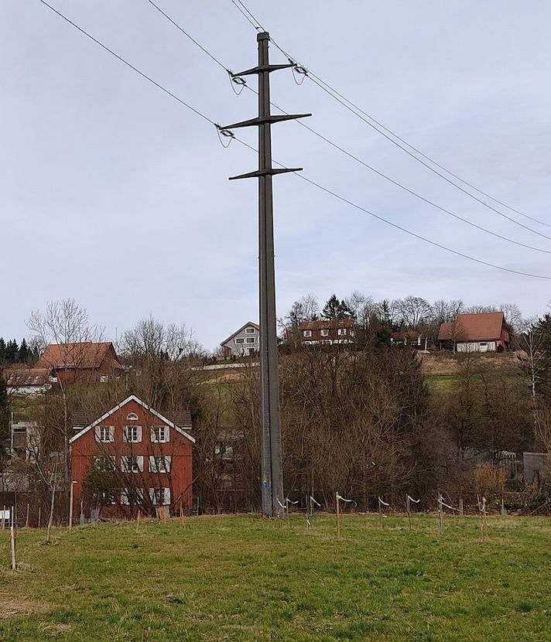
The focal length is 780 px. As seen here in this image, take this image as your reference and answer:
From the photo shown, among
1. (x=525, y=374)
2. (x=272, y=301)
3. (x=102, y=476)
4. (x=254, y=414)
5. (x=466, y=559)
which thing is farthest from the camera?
(x=525, y=374)

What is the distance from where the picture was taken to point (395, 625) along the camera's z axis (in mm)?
8883

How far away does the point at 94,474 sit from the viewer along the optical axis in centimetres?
4256

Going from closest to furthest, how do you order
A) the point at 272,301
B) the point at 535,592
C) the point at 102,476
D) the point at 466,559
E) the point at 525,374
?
the point at 535,592, the point at 466,559, the point at 272,301, the point at 102,476, the point at 525,374

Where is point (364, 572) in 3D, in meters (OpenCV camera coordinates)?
(1.41, 4.00, 12.40)

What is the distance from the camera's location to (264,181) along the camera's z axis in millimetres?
25547

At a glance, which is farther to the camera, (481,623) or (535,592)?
(535,592)

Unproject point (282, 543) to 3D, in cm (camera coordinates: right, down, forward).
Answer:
(14, 477, 1675)

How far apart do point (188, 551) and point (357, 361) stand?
1794 inches

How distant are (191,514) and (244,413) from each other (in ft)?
46.6

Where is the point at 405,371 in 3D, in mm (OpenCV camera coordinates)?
(10057, 3910, 60250)

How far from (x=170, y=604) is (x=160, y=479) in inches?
1390

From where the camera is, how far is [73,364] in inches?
2203

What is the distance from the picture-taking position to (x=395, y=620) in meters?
9.12

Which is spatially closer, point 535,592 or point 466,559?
point 535,592

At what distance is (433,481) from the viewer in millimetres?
54344

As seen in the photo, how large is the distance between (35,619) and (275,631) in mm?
2800

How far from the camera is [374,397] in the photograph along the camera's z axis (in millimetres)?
54250

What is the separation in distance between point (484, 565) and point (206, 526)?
10.0 metres

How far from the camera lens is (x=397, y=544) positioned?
53.6 feet

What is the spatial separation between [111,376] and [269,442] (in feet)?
116

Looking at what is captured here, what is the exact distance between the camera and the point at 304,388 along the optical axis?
56281mm

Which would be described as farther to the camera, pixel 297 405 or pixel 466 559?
pixel 297 405
